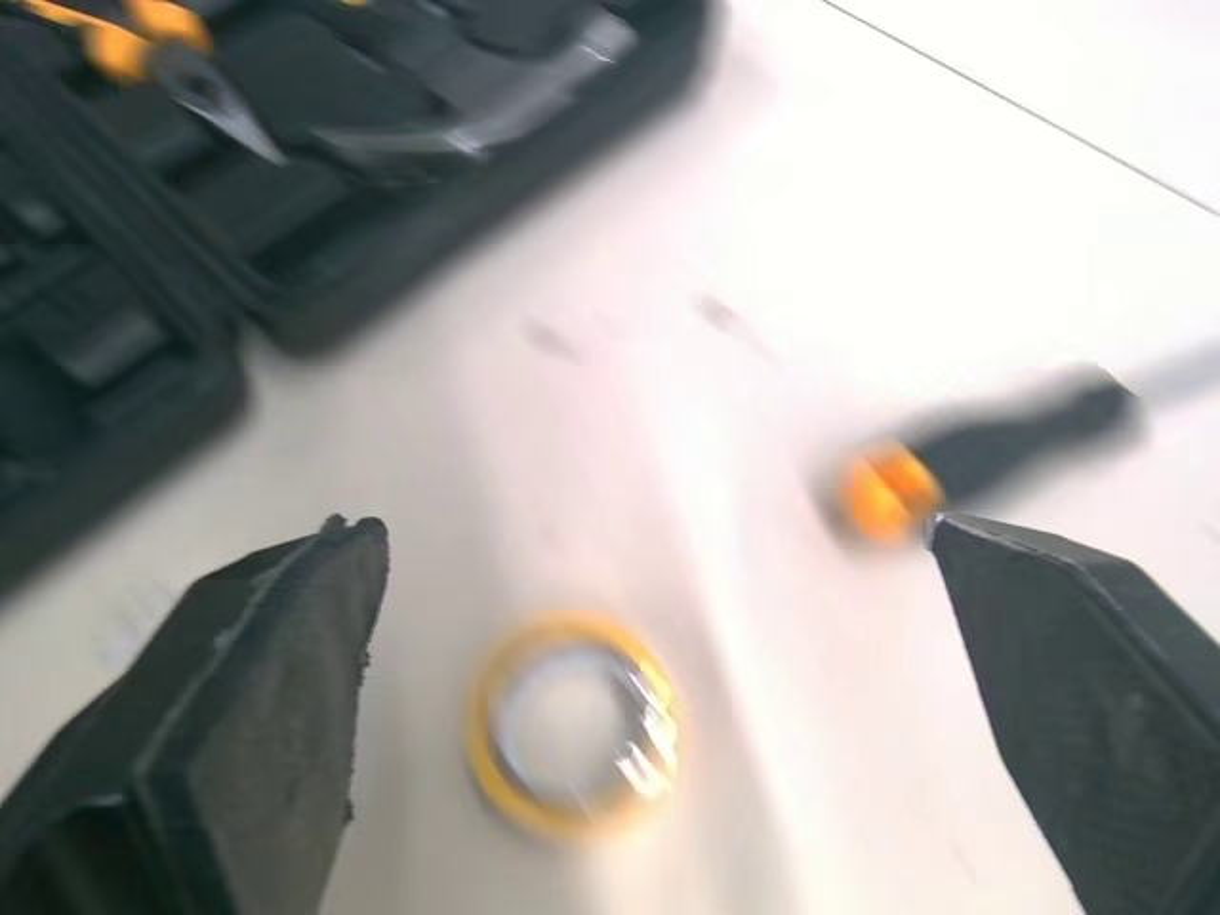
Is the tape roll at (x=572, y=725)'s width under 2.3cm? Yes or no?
no
